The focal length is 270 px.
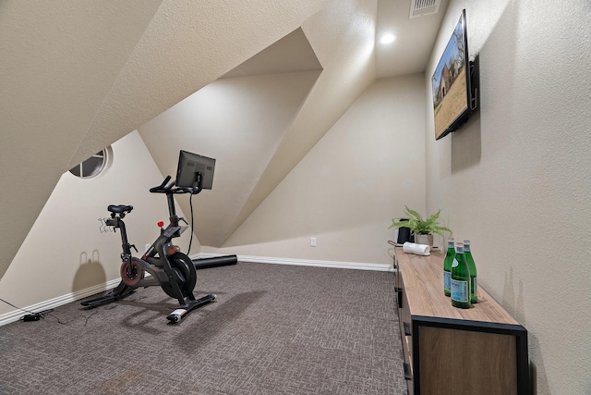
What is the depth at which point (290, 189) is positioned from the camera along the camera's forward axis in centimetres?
426

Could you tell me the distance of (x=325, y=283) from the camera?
3275 mm

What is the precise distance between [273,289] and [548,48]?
2.91 m

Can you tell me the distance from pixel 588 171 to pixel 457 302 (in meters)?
0.72

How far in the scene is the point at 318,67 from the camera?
2564 millimetres

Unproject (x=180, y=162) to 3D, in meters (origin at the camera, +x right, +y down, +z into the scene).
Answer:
(-1.04, -0.32, 2.44)

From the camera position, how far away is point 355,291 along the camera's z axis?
9.73 ft

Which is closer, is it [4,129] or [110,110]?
[4,129]

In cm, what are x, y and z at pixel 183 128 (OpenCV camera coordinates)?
(-139, -86, 335)

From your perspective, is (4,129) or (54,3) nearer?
(54,3)

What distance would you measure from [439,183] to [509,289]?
5.46 ft

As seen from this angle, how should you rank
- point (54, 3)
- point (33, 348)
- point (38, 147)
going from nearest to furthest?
point (54, 3), point (38, 147), point (33, 348)

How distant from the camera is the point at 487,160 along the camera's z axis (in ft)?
4.66

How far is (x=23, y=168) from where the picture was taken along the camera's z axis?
1.32m

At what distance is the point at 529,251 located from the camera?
3.34 ft

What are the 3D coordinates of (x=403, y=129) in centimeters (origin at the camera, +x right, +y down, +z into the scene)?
(149, -94, 376)

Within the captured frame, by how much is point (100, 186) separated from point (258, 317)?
237 centimetres

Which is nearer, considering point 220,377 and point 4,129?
point 4,129

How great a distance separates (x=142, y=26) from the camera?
1.15 meters

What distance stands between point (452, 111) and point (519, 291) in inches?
47.0

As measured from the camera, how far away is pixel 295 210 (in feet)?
13.9

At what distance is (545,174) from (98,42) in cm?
175

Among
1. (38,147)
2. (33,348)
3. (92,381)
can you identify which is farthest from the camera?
(33,348)
